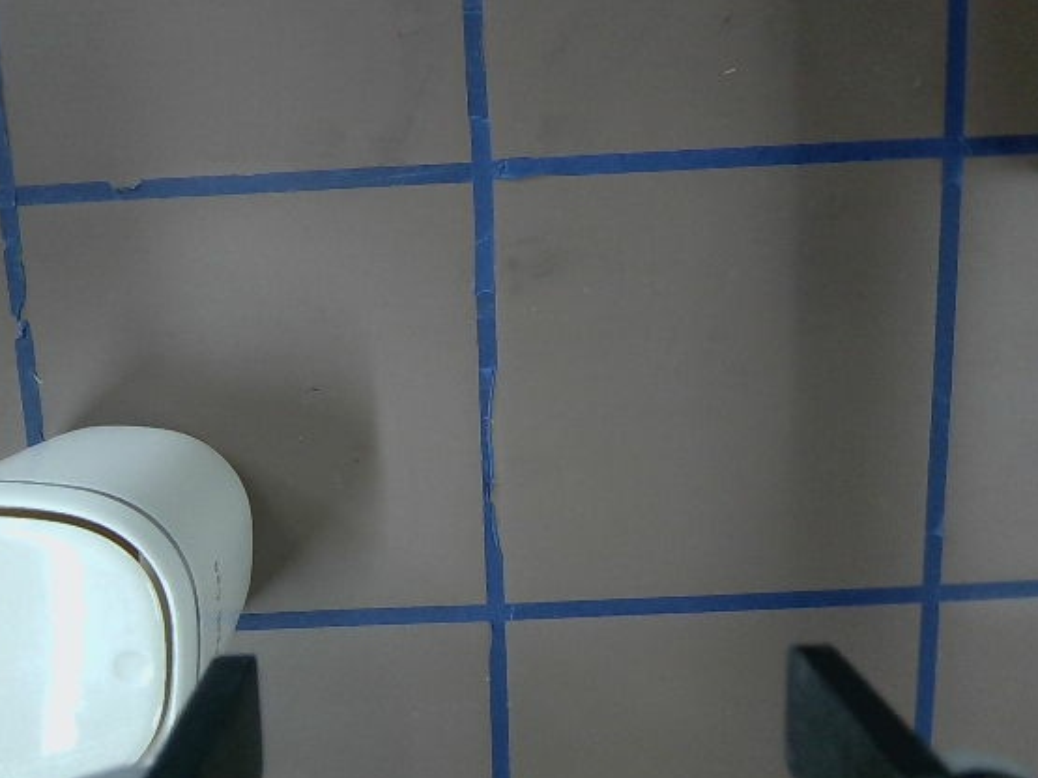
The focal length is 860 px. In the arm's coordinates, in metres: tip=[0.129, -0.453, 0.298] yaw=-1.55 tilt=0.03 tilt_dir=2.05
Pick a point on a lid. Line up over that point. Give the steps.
Lid: at (23, 625)
Spot straight below the gripper: (491, 406)
Offset right in the image ~ -0.183 m
Offset up in the image ~ -0.061 m
Image right, in the arm's axes = (cos(yaw), sin(yaw)) = (cos(-1.55), sin(-1.55)) = (0.021, -1.000)
Image up, in the arm's axes = (-sin(yaw), cos(yaw)) = (1.000, 0.021)
Move = offset right * image right + offset up * image up = -0.183 * (0.021, -1.000) + (-0.061) * (1.000, 0.021) = (-0.065, 0.182) m
Goal = tip + move = (0.129, -0.453) + (-0.065, 0.182) = (0.064, -0.271) m
Length of the move = sqrt((-0.065)**2 + 0.182**2) = 0.193 m
Lined up to begin with (within 0.02 m)? 0.193 >= 0.02, so no
